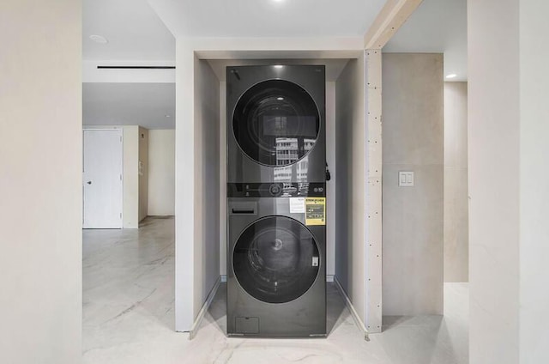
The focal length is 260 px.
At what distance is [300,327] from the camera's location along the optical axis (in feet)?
6.29

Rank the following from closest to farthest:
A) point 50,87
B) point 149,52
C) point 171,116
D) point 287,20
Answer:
1. point 50,87
2. point 287,20
3. point 149,52
4. point 171,116

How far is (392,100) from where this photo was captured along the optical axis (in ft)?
7.47

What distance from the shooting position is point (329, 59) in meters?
2.36

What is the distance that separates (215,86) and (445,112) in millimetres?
2408

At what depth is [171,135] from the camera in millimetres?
7020

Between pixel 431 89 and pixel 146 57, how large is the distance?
113 inches

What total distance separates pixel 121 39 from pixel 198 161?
1426 mm

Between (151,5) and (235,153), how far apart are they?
1.02 metres

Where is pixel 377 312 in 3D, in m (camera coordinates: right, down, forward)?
(0.77, 0.98, 1.98)

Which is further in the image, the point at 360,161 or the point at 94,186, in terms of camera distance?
the point at 94,186

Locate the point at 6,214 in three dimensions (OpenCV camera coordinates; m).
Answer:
(-0.68, 0.08, 0.67)

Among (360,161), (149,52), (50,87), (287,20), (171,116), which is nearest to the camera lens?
(50,87)

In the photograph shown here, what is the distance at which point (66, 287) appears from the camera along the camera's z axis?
2.77ft

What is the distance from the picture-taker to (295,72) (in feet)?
6.31

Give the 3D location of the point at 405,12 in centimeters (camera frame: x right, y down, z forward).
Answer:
(71, -92, 144)

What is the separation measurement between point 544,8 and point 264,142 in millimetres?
1475

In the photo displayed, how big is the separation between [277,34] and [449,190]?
2.30m

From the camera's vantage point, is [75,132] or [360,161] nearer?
[75,132]

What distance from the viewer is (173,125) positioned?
252 inches

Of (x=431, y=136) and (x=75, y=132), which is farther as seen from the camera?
(x=431, y=136)

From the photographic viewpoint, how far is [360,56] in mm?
2016

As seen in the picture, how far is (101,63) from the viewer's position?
2.93 m
